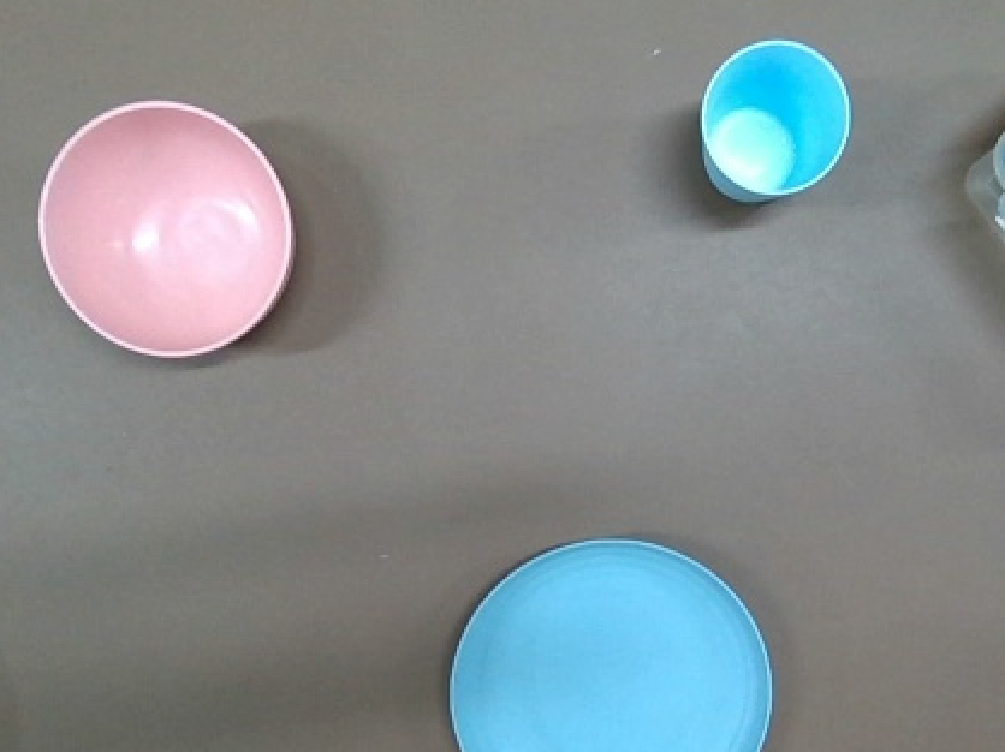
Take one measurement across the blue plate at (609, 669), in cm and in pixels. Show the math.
Physical size ~ 20.1 cm
Edges: (453, 694), (770, 694)
Apparent size = 770 - 453 = 317 px
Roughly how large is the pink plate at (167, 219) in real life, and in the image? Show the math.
Physical size ~ 13.6 cm
Edges: (79, 315), (251, 143)
Apparent size = sqrt((251 - 79)**2 + (315 - 143)**2) = 243 px
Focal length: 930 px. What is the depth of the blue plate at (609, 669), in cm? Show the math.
Distance = focal length * physical size / apparent size = 930 * 20.1 / 317 = 59.0 cm
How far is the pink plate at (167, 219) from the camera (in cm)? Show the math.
Distance = focal length * physical size / apparent size = 930 * 13.6 / 243 = 52.0 cm
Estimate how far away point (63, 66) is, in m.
0.54
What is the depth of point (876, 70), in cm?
55.0
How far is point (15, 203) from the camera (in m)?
0.55
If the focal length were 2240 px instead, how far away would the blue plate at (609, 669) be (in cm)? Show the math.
Distance = focal length * physical size / apparent size = 2240 * 20.1 / 317 = 142.0 cm
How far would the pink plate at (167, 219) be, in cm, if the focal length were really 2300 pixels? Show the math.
Distance = focal length * physical size / apparent size = 2300 * 13.6 / 243 = 128.7 cm
